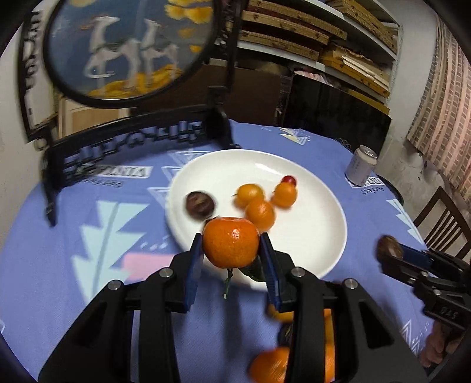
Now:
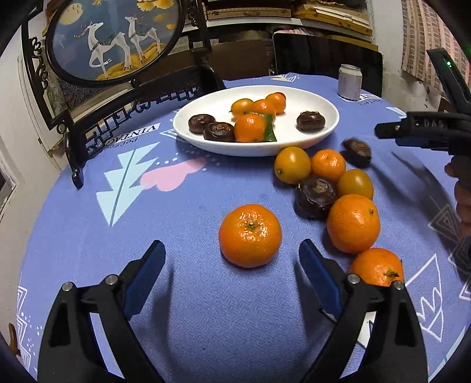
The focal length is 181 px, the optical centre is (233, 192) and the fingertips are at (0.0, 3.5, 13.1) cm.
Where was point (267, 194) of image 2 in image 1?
[255, 324]
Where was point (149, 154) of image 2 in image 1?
[134, 222]
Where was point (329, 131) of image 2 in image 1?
[333, 267]
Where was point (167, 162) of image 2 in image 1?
[154, 247]
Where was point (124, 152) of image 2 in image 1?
[106, 201]
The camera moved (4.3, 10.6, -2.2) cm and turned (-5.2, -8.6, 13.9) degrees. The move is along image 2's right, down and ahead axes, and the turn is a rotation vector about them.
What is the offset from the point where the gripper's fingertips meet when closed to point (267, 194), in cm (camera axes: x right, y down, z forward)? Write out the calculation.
Same point in image 1: (255, 324)
Lens distortion: too large to triangulate
Depth by eye ≈ 17.3 cm
Right of the camera = (x - centre x) × depth / focal length = (267 - 233) × 17.3 / 181 = 3.2 cm
Down from the camera = (y - centre y) × depth / focal length = (194 - 192) × 17.3 / 181 = 0.2 cm
Offset = (right, down, depth) - fingertips = (3.2, 0.2, 17.3) - (0.0, 3.5, 13.1) = (3.2, -3.3, 4.2) cm
Would the fingertips close on that exact spot? no
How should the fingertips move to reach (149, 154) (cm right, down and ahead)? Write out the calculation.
Same point in image 1: (134, 222)
Lens distortion: too large to triangulate
Depth by eye ≈ 25.7 cm
Right of the camera ≈ -13.0 cm
Down from the camera ≈ -5.9 cm
Offset = (right, down, depth) - fingertips = (-13.0, -5.9, 25.7) - (0.0, 3.5, 13.1) = (-13.0, -9.4, 12.6) cm
Would the fingertips close on that exact spot? no
